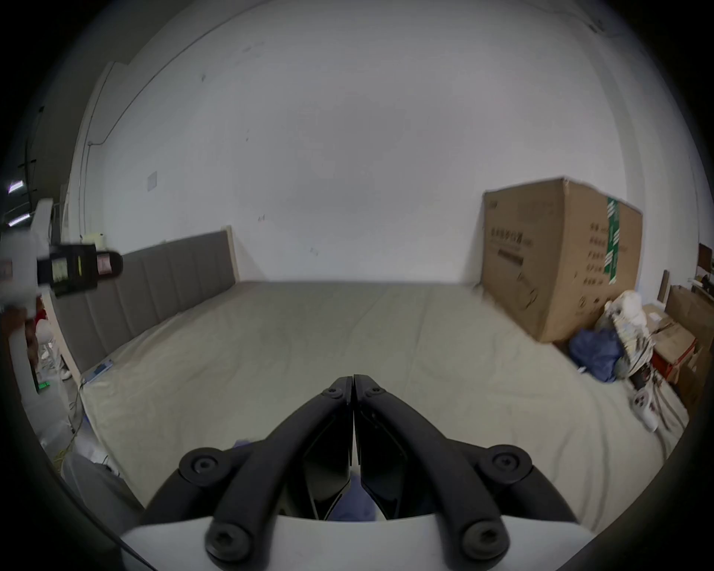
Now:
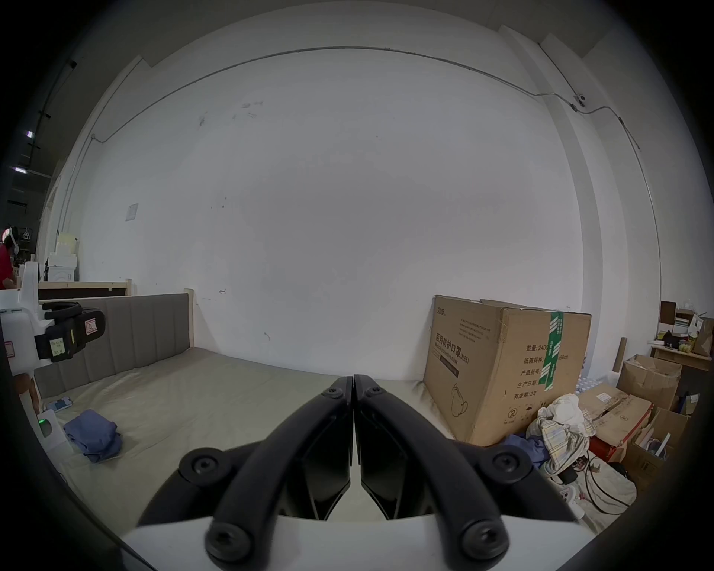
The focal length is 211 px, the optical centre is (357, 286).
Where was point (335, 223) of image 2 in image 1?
[370, 126]
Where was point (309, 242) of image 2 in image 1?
[345, 149]
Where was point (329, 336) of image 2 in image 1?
[379, 241]
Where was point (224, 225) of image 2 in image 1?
[252, 155]
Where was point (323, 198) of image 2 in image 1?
[352, 106]
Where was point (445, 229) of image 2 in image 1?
[485, 125]
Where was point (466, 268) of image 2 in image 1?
[512, 164]
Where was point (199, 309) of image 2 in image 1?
[240, 242]
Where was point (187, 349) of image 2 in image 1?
[234, 284]
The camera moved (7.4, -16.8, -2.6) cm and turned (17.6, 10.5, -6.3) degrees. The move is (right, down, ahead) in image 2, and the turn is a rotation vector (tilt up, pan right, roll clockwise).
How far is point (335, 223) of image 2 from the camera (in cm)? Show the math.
Same point in image 1: (370, 126)
Lens distortion: too large to triangulate
Depth: about 112.6 cm
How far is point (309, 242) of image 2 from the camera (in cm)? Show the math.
Same point in image 1: (345, 149)
Lens distortion: too large to triangulate
Depth: about 113.0 cm
